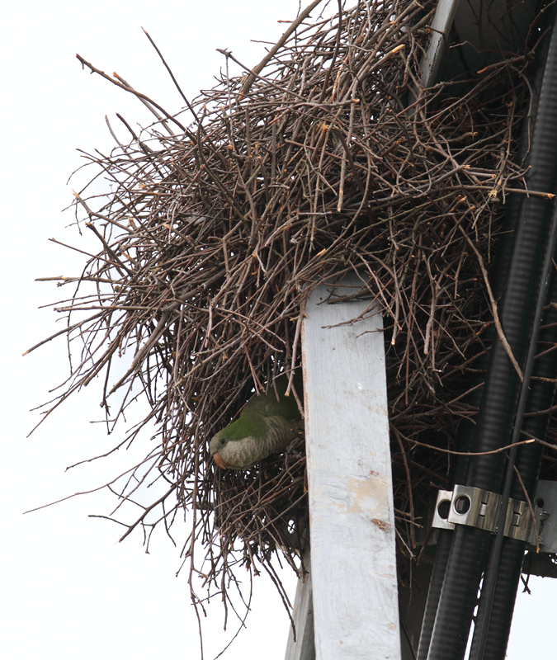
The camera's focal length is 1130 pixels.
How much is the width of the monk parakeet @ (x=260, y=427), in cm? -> About 6.5 cm, judging by the image.
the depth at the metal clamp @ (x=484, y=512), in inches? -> Maybe 48.3 in.
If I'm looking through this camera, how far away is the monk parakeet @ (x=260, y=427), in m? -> Depth: 1.297 m.
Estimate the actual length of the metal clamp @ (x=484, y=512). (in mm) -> 115 mm.
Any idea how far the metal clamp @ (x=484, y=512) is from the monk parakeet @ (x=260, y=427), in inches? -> ~10.6 in
